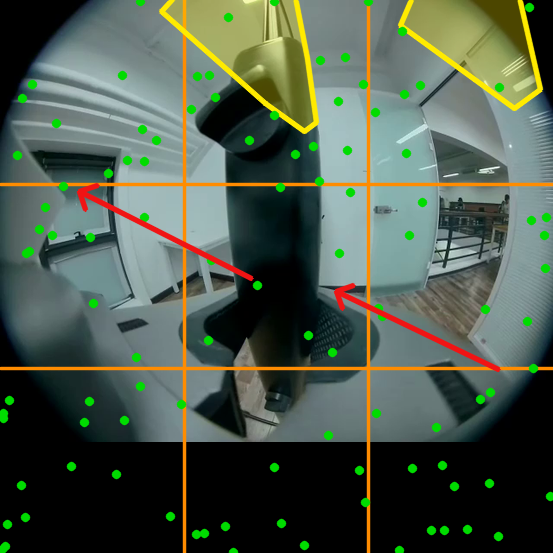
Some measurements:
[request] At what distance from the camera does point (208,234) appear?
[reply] 5 feet
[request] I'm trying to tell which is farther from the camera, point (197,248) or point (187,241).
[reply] point (187,241)
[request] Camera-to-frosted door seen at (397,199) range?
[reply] 4 feet
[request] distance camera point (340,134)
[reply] 4 feet
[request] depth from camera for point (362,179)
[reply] 4 feet
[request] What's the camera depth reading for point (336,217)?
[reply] 4 feet
